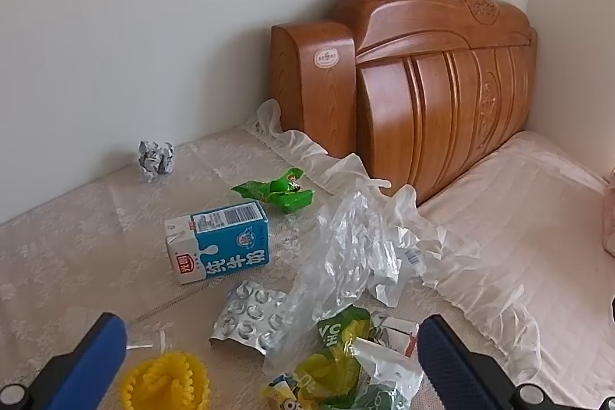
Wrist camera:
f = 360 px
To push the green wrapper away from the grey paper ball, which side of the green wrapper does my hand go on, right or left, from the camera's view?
left
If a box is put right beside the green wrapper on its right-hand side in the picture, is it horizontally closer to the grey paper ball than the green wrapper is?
no
